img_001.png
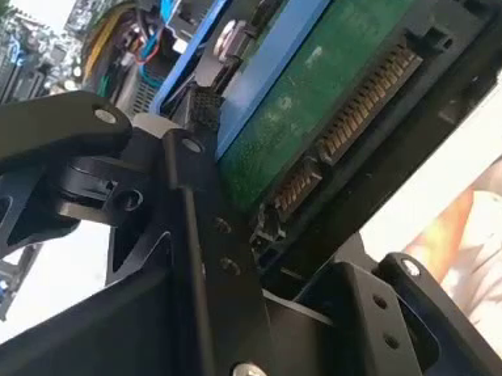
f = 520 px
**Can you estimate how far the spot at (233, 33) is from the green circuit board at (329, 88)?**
6.9 centimetres.

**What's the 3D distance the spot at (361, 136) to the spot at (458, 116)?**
1.7 centimetres.

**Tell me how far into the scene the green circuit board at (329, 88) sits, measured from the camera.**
10.0 centimetres.

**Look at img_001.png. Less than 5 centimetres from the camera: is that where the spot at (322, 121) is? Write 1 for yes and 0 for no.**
0

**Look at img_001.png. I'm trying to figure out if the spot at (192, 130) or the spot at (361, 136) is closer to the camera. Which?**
The spot at (361, 136).

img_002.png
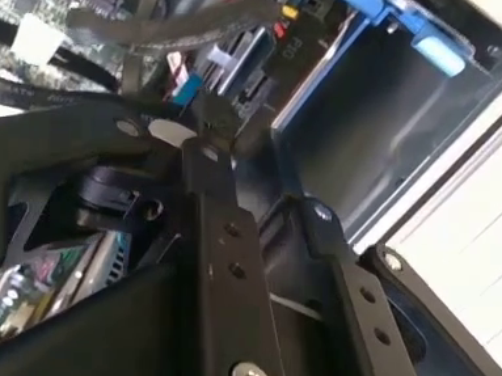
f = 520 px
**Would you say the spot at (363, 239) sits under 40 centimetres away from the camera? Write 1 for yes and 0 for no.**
1

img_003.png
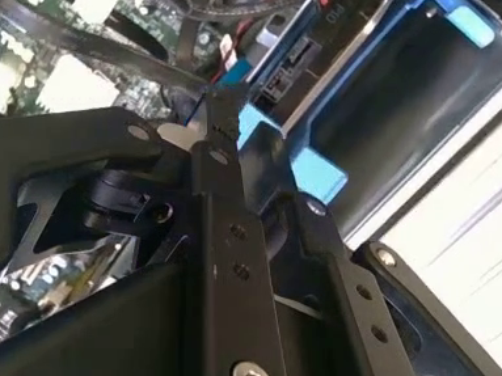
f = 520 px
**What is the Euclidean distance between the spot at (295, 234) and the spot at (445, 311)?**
3.4 centimetres.

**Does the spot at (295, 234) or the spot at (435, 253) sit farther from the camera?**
The spot at (435, 253).

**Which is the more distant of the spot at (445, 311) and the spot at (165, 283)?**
The spot at (445, 311).

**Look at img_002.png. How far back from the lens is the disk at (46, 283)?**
29.2 centimetres.

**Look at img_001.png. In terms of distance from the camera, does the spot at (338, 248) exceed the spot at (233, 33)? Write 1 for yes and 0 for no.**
0

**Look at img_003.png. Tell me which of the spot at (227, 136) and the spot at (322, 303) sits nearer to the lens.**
The spot at (322, 303).

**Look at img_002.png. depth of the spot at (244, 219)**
10.0 centimetres.

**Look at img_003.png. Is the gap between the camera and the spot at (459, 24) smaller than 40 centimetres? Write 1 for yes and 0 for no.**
1

